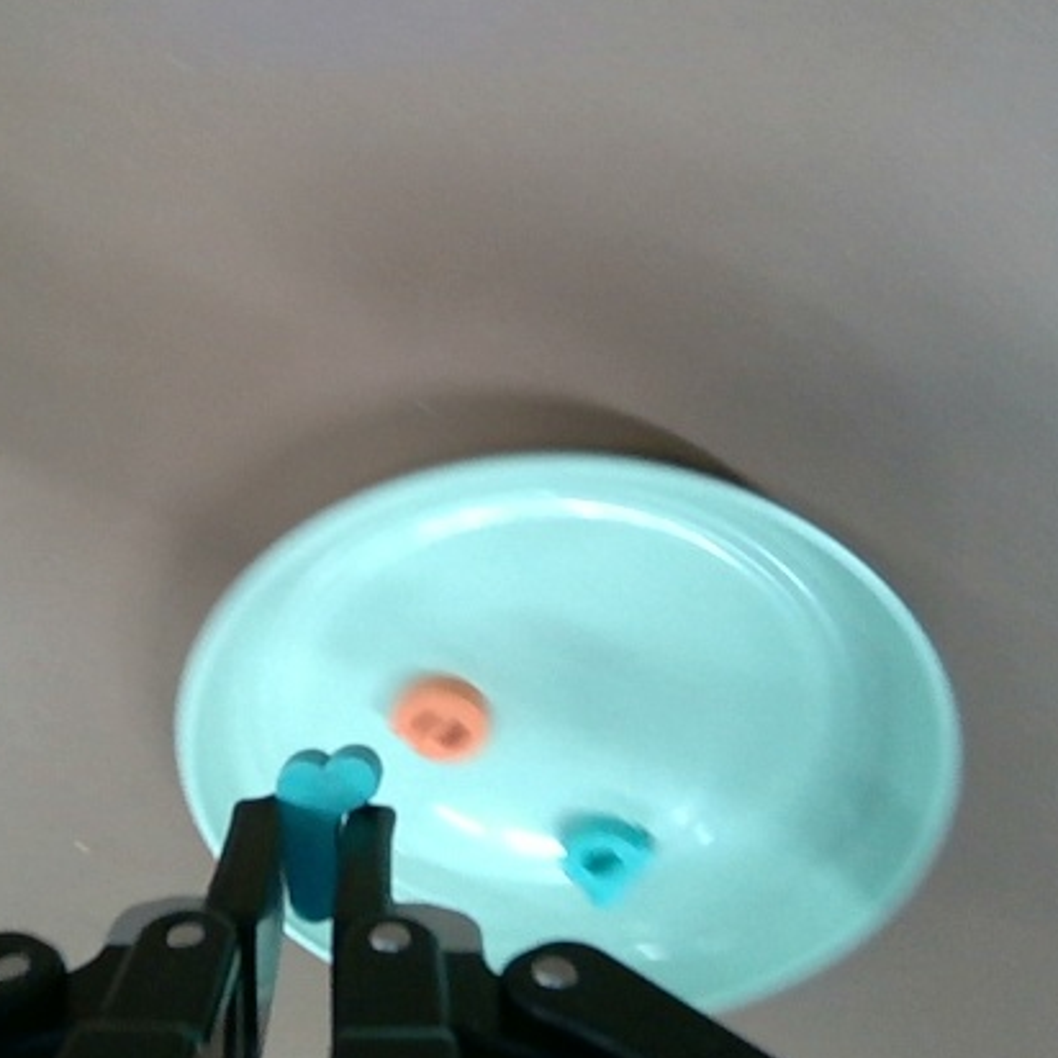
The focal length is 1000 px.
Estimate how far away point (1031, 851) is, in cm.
28.2
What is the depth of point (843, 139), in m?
0.20
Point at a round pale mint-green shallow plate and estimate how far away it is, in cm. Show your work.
Position in the image: (699, 676)
Endpoints: (202, 636), (956, 792)
Size in the image = √((956 − 202)² + (792 − 636)²) = 770 px
Real size ≈ 19.0 cm
Distance from the camera = focal length × real size ÷ size in the image = 1000 × 19.0 ÷ 770 = 24.7 cm
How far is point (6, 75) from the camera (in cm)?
21.4
